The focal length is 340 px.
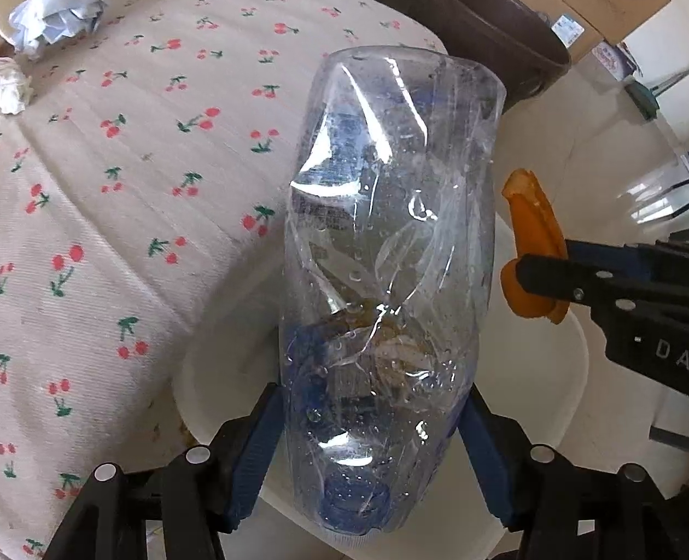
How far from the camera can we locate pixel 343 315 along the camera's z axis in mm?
91

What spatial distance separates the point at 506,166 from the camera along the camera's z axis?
0.631m

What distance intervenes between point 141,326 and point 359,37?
0.189 m

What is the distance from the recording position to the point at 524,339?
25.4 centimetres

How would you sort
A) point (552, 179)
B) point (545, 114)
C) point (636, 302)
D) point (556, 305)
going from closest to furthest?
point (636, 302), point (556, 305), point (552, 179), point (545, 114)

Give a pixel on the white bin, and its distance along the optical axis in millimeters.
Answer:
[574,386], 203 millimeters

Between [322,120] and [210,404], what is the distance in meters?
0.133

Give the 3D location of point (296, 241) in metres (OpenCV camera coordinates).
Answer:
(-0.014, -0.011, 0.096)

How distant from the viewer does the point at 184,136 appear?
0.114 metres

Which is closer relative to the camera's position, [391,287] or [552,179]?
[391,287]

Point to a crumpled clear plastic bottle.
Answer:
[388, 254]

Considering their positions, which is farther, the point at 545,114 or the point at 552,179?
the point at 545,114

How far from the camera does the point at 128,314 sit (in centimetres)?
8.9

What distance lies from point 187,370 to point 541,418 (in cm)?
23.9

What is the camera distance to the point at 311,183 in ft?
0.313

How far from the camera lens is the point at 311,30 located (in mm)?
157

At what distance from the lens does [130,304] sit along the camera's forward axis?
0.090 metres

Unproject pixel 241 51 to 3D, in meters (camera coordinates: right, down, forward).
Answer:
(-0.054, -0.117, 0.138)

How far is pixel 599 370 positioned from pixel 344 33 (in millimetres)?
787
